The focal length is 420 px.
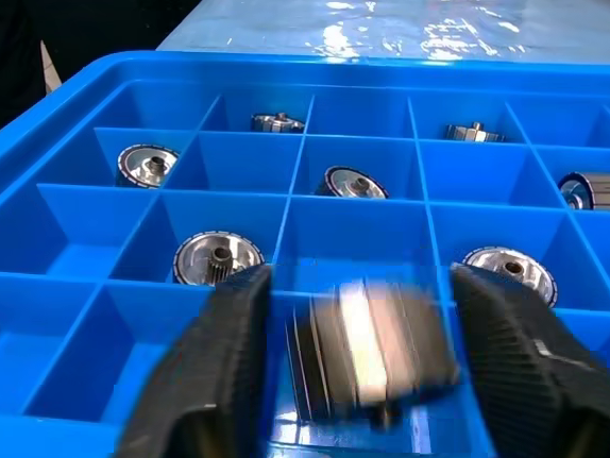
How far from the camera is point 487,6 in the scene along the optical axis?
548mm

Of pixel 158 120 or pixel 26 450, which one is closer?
pixel 26 450

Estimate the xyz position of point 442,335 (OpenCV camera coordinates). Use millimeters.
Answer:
(34, 26, 101)

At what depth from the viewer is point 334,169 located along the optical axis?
19.3 centimetres

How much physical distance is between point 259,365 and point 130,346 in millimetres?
88

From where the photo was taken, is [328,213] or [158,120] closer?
[328,213]

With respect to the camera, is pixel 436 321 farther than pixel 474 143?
No

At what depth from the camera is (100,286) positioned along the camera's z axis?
0.430 ft

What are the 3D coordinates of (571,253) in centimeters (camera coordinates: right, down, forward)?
(10.0, 0.9, 15.4)

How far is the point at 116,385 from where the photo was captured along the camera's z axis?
14.0cm

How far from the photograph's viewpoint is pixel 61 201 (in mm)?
177

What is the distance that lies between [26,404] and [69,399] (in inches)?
0.64

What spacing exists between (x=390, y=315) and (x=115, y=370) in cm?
9.6

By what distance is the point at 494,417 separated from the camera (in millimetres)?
77

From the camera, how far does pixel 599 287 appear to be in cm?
13.5

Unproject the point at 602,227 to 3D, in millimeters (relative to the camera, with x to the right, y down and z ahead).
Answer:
(117, 0, 160)

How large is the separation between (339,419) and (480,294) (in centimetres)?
4.6

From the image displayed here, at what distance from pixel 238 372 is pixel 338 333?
1.64 inches

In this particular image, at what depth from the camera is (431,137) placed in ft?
0.772

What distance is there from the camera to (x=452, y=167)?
0.199m

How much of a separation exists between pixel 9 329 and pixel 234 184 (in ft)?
0.368

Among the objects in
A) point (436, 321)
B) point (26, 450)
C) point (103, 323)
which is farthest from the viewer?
point (103, 323)

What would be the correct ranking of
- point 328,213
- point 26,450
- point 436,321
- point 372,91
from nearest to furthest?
point 26,450
point 436,321
point 328,213
point 372,91
